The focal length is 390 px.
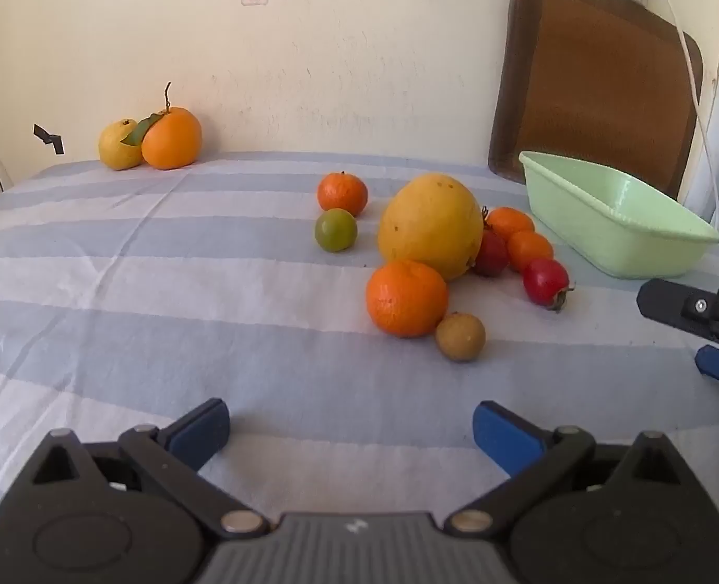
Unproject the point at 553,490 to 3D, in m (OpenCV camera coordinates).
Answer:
(0.041, 0.041, 0.066)

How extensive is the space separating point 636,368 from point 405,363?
0.14 m

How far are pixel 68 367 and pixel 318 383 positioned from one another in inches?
5.29

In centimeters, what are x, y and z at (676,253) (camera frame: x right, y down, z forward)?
(25.8, -3.6, 23.7)

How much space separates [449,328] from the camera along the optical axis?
0.580 ft

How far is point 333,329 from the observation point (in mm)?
196

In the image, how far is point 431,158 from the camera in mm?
516

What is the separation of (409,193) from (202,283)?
132 mm

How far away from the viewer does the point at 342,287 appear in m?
0.23

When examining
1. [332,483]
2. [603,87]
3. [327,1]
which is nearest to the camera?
[332,483]

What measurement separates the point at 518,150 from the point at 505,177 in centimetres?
5.9

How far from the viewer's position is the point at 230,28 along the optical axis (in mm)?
399

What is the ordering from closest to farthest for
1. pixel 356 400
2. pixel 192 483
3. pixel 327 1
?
pixel 192 483
pixel 356 400
pixel 327 1

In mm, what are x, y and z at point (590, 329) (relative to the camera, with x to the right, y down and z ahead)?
(141, 21, 207)

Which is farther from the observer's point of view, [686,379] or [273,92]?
[273,92]

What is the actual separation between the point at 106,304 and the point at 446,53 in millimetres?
472

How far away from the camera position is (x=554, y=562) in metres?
0.04

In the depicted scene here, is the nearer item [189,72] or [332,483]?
[332,483]

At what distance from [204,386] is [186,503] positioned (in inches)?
4.23

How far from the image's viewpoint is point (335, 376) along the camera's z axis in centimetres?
17.1

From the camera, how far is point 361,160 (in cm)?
46.6

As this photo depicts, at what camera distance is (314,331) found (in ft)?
0.64
